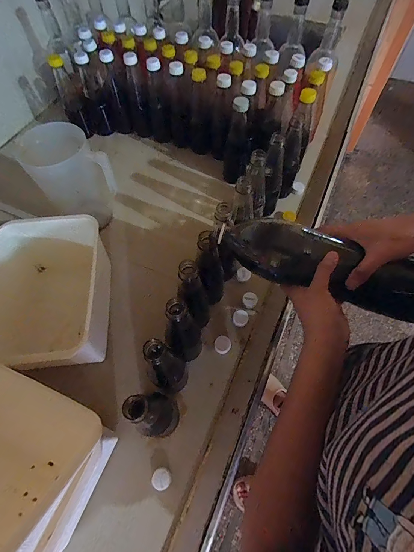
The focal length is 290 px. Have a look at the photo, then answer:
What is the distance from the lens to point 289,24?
71.9 cm

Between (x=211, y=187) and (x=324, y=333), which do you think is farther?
(x=211, y=187)

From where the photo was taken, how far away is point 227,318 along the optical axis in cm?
59.2

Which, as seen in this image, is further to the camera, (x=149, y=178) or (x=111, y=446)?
(x=149, y=178)

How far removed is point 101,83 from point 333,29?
59.2 centimetres

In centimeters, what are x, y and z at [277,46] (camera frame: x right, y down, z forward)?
(18.6, -60.3, 75.9)

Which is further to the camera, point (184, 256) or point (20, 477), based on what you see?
point (184, 256)

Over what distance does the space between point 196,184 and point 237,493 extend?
1.122 meters

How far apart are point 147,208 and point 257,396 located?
0.508m

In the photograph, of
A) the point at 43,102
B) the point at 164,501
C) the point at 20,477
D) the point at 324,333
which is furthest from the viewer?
the point at 43,102

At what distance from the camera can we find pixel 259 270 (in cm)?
41.1

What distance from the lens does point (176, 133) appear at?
813 mm

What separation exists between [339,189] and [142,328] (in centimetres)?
168.6

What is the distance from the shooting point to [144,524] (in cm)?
44.7

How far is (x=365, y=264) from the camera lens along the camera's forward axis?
0.367 m

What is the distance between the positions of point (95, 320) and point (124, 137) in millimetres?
577

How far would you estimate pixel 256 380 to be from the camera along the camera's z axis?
0.512 meters

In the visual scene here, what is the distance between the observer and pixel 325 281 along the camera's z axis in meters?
0.360

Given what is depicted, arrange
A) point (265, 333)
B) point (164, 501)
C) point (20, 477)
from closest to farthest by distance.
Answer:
point (20, 477), point (164, 501), point (265, 333)

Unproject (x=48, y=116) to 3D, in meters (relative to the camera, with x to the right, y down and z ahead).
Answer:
(-0.517, -0.520, 0.943)

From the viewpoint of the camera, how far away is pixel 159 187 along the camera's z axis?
772 millimetres

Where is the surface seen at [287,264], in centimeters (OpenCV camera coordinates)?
(11.2, -1.7, 40.3)

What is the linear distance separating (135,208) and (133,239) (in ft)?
0.320
